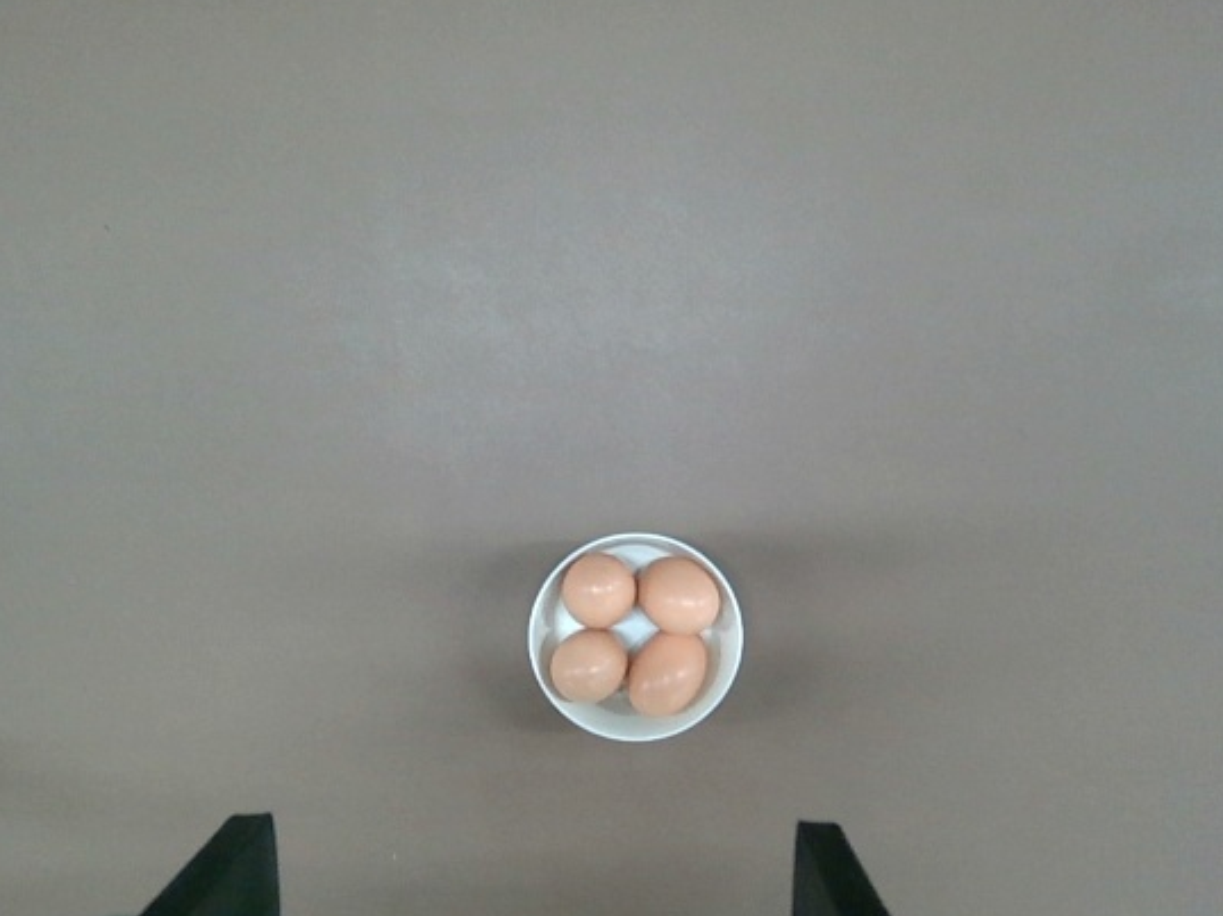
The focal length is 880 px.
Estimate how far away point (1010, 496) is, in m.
0.528
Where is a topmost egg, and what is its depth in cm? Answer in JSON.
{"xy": [598, 589], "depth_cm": 48.3}
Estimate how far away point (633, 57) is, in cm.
49.8
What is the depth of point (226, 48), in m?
0.498
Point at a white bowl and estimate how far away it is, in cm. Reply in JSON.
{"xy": [608, 719], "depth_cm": 51.0}
